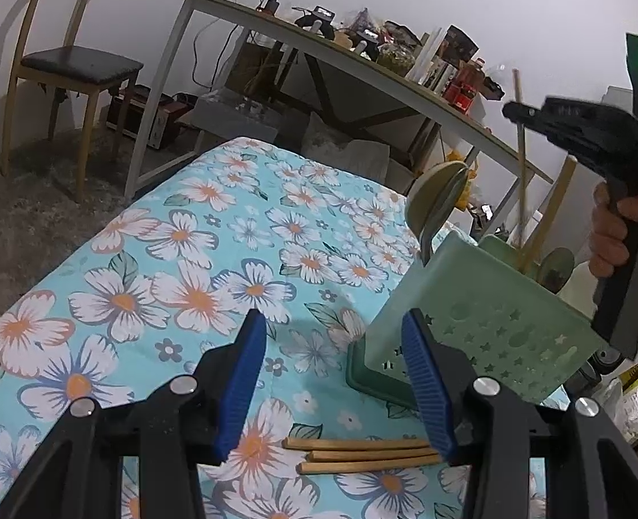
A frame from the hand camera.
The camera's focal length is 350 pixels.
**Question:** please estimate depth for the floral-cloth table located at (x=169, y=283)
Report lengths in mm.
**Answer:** 254 millimetres.

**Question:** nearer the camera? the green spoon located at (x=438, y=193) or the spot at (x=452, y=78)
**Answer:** The green spoon located at (x=438, y=193).

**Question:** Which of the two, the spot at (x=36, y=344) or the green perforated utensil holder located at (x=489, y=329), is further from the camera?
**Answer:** The green perforated utensil holder located at (x=489, y=329).

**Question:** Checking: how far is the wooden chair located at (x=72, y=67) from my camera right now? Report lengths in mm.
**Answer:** 728 millimetres.

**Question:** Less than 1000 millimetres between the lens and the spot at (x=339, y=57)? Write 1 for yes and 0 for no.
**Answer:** 1

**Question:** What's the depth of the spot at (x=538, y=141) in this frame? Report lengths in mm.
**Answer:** 1954 millimetres.

